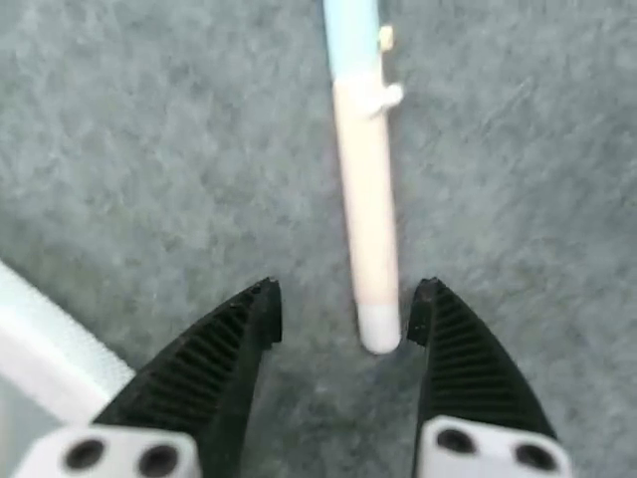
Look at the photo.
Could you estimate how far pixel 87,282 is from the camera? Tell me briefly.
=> Seen from the camera, pixel 87,282 lies at a depth of 118 millimeters.
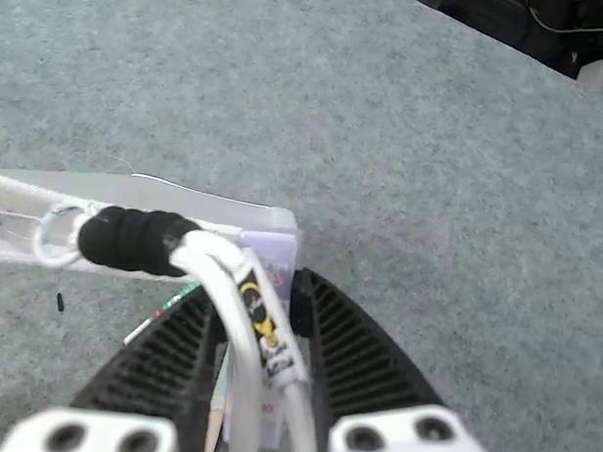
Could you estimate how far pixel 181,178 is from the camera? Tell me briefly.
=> Seen from the camera, pixel 181,178 lies at a depth of 350 millimeters.
